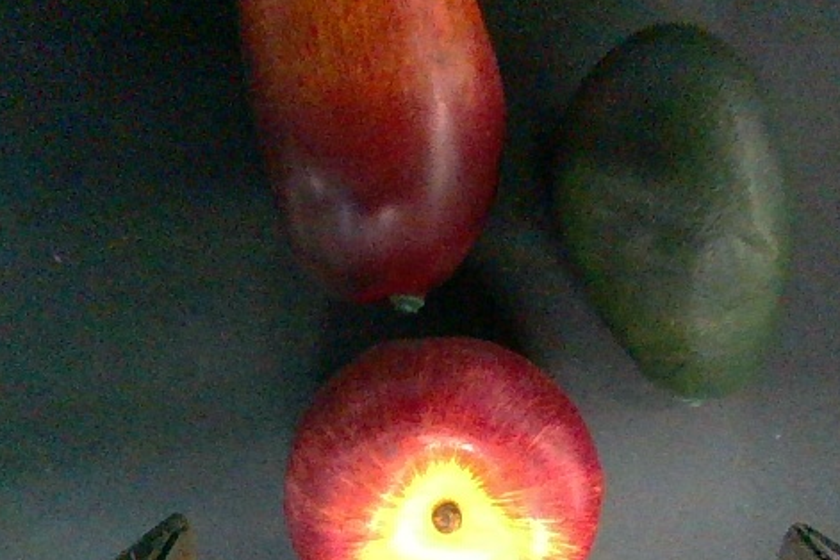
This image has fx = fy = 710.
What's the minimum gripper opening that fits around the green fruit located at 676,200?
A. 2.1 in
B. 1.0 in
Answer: A
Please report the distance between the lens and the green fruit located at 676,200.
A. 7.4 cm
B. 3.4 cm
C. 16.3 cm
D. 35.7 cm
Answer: C
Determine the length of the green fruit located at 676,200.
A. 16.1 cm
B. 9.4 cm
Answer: B
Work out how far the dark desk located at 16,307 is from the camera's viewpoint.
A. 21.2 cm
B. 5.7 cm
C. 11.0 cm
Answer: A
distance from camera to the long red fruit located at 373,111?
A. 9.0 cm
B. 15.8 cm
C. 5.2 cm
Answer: B
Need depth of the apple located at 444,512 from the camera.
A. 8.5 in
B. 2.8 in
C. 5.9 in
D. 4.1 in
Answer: C
